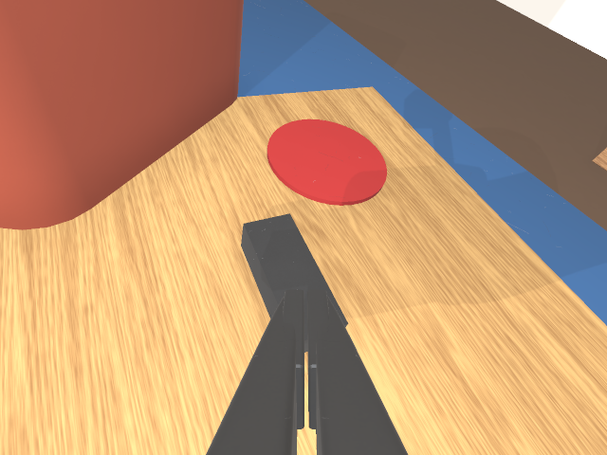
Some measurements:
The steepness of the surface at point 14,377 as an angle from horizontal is 0 degrees.
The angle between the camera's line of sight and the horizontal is 50 degrees.
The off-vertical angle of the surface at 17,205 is 0 degrees.
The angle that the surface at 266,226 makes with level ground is 0 degrees.
